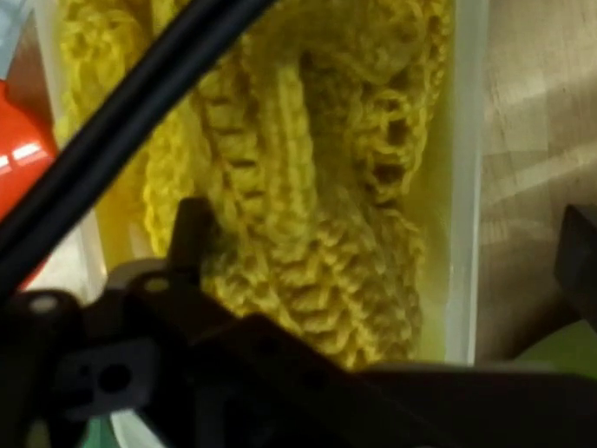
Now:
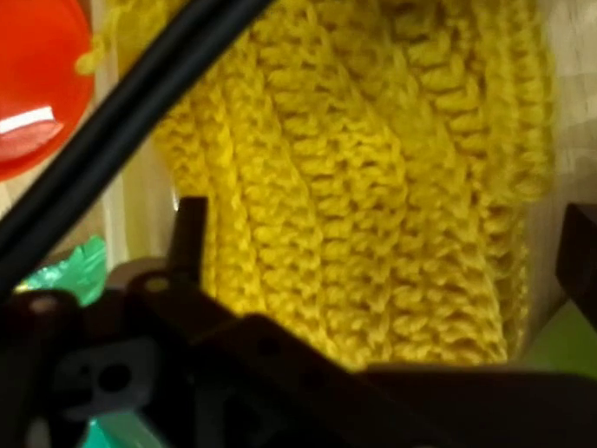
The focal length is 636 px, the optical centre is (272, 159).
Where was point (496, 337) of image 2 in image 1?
hidden
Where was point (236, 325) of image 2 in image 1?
on the gripper
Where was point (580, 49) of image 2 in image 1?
[504, 128]
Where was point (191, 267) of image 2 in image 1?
on the gripper
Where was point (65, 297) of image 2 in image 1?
on the gripper
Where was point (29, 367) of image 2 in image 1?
on the gripper
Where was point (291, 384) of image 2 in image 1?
on the gripper
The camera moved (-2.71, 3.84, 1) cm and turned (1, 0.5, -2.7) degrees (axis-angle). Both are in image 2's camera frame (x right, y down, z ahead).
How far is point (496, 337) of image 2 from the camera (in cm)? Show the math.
In image 1: hidden, so can't triangulate
Estimated depth ≈ 17.2 cm
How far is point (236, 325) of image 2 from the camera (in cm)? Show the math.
In image 1: it moves with the camera, so can't triangulate
Estimated depth ≈ 9.6 cm
